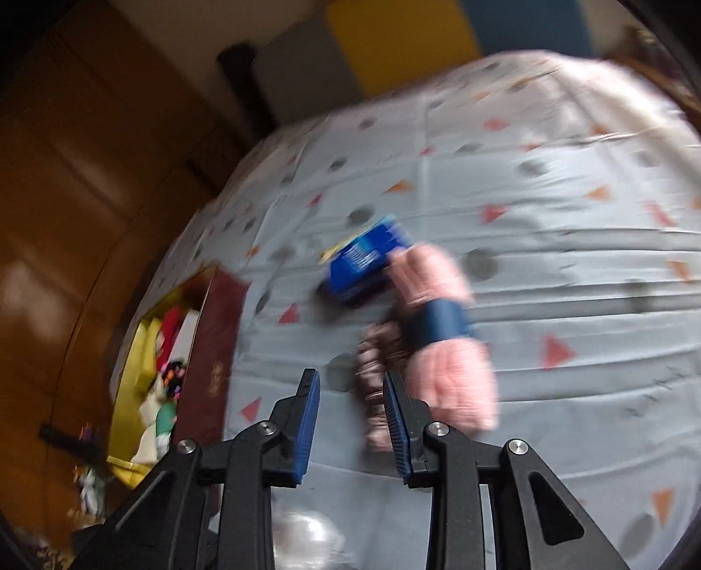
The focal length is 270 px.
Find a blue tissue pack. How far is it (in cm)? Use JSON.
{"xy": [356, 276], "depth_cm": 20.8}
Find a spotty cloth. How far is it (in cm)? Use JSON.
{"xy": [553, 172], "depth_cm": 18.9}
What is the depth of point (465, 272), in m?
0.193
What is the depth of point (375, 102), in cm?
57.2
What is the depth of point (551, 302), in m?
0.148
